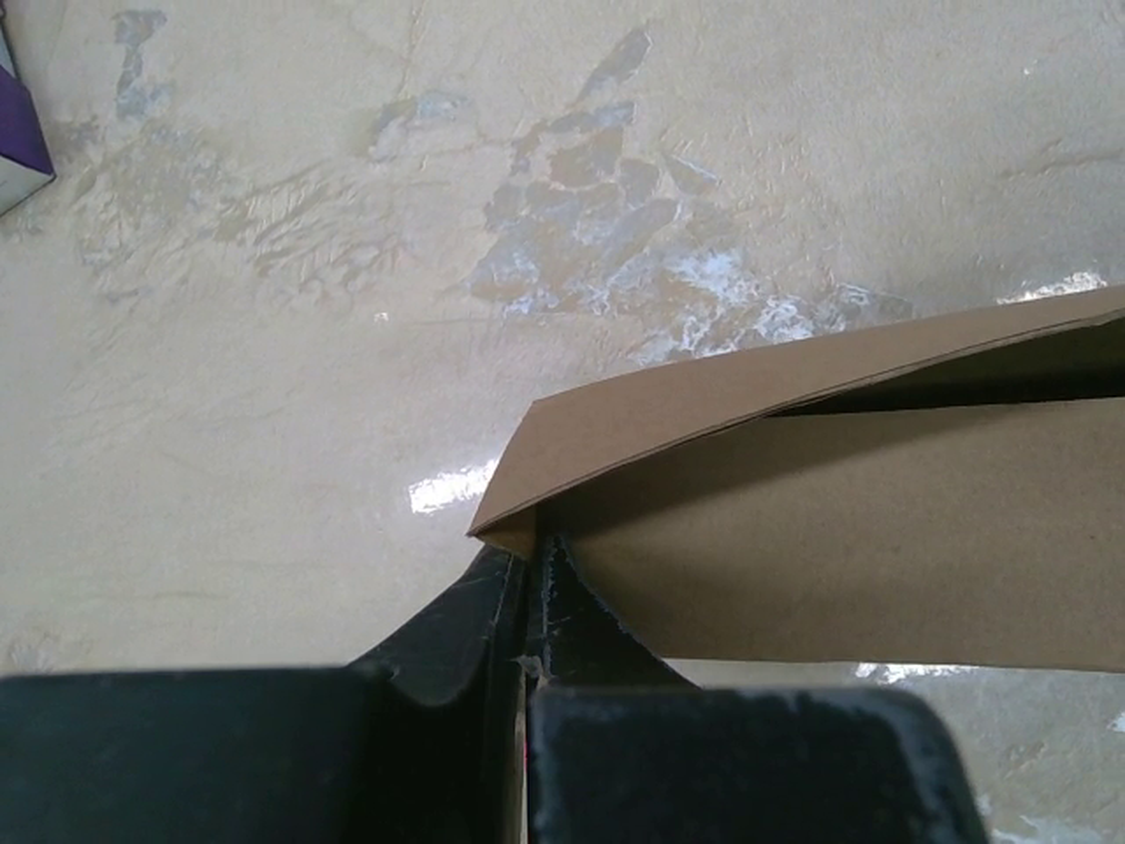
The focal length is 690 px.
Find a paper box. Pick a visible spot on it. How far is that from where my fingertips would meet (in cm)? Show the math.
Where the fingertips would meet: pixel (535, 541), depth ≈ 14.8 cm
Paper box: pixel (897, 493), depth ≈ 14.0 cm
Ahead = object depth − fingertip depth = 14.0 − 14.8 = -0.8 cm
Right of the fingertips ≈ 7.5 cm
Down from the fingertips ≈ -1.1 cm
Straight-line distance = √(ahead² + right² + down²) = √((-0.8)² + 7.5² + (-1.1)²) = 7.6 cm
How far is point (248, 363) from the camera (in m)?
0.288
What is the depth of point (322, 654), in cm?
26.5
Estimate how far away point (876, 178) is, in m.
0.225
